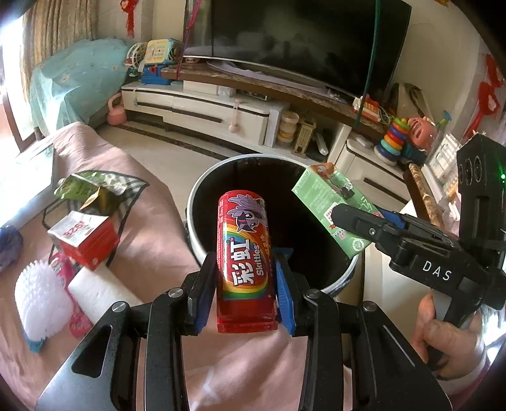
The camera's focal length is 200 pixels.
width of the red candy tube: 0.030 m
